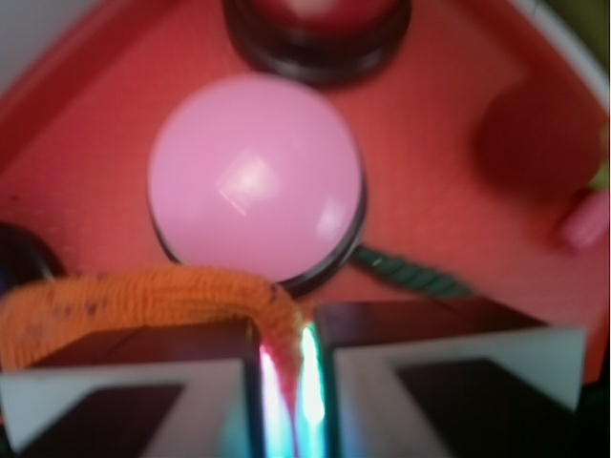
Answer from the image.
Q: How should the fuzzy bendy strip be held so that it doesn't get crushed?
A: Grip it lightly near the middle and lift it slowly, since it is soft and bends easily.
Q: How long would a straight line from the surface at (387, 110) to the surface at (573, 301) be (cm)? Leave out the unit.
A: 13
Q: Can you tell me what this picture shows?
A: A blurry close-up shows a gripper holding a fuzzy orange strip over a red surface with a round pink button-like object, a dark green twisted piece and a few other small items.
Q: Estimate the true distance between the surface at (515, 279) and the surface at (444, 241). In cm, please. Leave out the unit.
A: 4
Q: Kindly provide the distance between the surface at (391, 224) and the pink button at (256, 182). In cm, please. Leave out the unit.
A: 7
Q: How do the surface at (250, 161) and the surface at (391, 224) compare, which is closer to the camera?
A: surface at (250, 161)
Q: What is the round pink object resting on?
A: A red surface
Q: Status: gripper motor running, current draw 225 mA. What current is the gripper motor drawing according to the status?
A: The gripper motor is drawing 225 mA.
